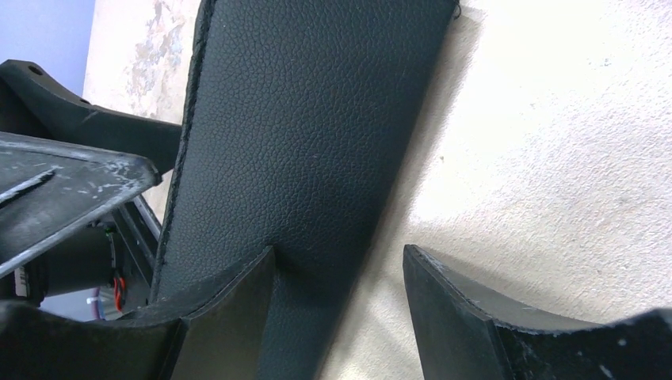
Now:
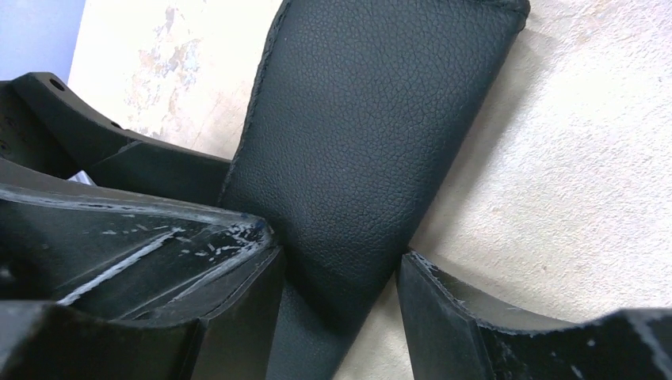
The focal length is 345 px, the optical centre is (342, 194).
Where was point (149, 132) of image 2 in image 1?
[148, 114]
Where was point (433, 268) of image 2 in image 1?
on the gripper
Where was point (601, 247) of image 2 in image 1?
[481, 131]
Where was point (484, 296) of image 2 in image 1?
on the gripper
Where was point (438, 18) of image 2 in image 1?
out of view
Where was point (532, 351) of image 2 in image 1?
on the gripper
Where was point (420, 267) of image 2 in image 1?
on the gripper
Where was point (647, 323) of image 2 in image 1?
on the gripper
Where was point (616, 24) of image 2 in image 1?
out of view
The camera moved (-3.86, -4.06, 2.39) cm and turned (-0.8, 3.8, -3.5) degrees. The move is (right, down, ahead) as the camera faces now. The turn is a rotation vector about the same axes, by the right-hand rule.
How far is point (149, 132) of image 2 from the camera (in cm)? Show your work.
Same point in image 1: (148, 114)
Lens distortion: small
With the camera's turn undone = (148, 114) rotated by (0.8, -3.8, 3.5) degrees = (122, 93)
Parallax in y = 93 − 132 = -39 px
Pixels from centre = 93 − 194 = -101 px
Depth = (focal length × move down − pixels from centre × move ahead) / parallax = (345 × (-4.06) − (-101) × 2.39) / (-39) = (-1400.7 − (-241.39)) / (-39) = -1159.31 / (-39) = 29.7 cm
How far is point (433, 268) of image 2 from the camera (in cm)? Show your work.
Same point in image 1: it moves with the camera, so can't triangulate
Estimated depth ≈ 11.2 cm
